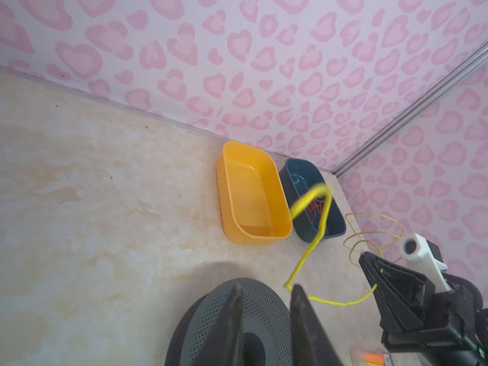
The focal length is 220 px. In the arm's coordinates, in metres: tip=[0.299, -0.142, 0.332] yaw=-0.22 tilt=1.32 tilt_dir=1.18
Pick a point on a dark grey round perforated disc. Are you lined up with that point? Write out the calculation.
Dark grey round perforated disc: at (266, 313)
Going straight down, the gripper lands: below the image
Gap right in the image ~ 0.182 m
Gap up in the image ~ 0.080 m
Image right, in the arm's axes = (cos(yaw), sin(yaw)) = (cos(-0.22), sin(-0.22)) = (0.976, -0.218)
Image up, in the arm's axes = (-sin(yaw), cos(yaw)) = (0.218, 0.976)
Move = gap right * image right + gap up * image up = 0.182 * (0.976, -0.218) + 0.080 * (0.218, 0.976) = (0.195, 0.038) m
Target = tip + move = (0.299, -0.142) + (0.195, 0.038) = (0.494, -0.104) m
Distance to move = sqrt(0.195**2 + 0.038**2) = 0.199 m
Lined up (within 0.02 m)? 0.199 >= 0.02, so no
